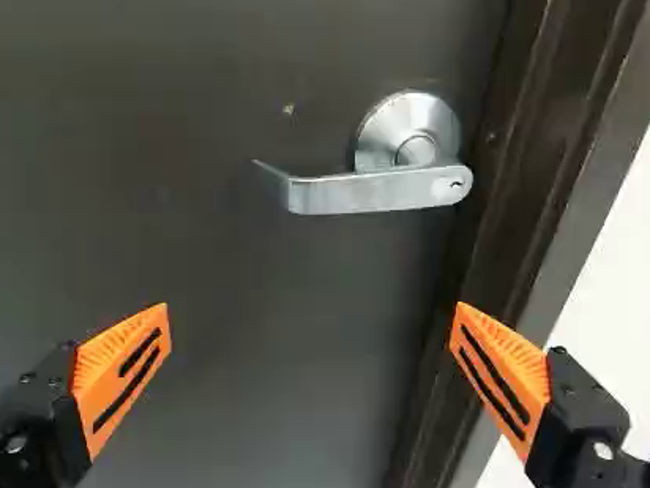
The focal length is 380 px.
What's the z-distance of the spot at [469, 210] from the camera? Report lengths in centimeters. Around 32.2 centimeters.
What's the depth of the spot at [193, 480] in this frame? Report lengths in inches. It's roughly 17.8 inches from the lens.
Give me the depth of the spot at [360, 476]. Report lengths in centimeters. It's 53.4 centimeters away.
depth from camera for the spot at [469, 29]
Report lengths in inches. It's about 10.3 inches away.
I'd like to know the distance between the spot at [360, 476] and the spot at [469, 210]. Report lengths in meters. Approximately 0.416 meters.
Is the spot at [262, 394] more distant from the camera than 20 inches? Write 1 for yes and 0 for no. 0
